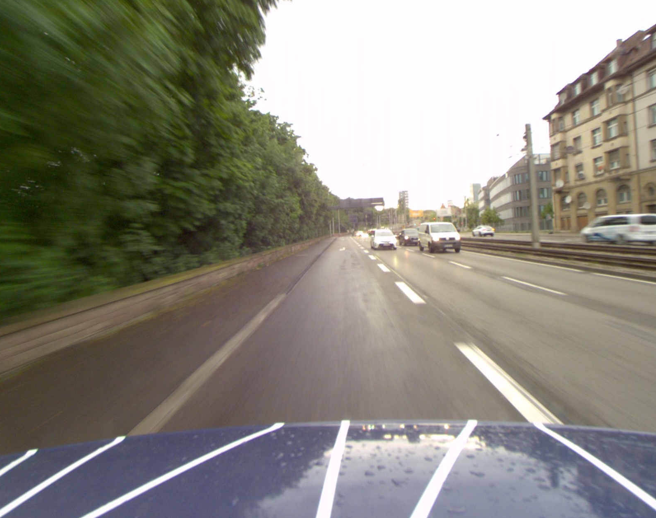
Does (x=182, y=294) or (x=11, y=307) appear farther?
(x=182, y=294)

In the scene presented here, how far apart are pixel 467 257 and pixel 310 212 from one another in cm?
1973

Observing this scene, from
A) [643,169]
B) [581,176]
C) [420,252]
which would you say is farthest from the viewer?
[581,176]

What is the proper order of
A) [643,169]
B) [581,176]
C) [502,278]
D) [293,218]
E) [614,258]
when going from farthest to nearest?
[581,176] → [643,169] → [293,218] → [614,258] → [502,278]

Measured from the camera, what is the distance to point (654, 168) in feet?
105

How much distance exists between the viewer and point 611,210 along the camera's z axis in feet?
125

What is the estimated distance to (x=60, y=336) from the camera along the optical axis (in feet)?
15.9

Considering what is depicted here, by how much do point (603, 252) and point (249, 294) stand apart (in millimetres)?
17478

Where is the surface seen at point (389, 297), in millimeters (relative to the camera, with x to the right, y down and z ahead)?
(1521, 917, 9247)

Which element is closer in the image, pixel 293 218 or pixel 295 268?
pixel 295 268

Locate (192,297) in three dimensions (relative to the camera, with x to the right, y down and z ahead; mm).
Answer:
(-3077, 862, 8843)

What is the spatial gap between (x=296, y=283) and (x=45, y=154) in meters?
7.89

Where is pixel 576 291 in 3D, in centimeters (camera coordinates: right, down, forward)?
(610, 80, 898)

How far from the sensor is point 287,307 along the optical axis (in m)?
8.70

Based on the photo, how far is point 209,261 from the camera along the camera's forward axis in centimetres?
1224

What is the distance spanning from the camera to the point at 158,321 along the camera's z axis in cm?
706

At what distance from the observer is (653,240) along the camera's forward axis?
1924 centimetres

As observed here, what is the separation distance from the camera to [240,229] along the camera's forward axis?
48.6ft

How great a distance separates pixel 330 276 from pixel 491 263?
24.3ft

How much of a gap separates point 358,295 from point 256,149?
16058 millimetres

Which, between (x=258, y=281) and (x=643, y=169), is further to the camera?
(x=643, y=169)

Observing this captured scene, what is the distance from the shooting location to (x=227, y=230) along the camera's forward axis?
12.9 metres

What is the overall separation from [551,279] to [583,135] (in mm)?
40786
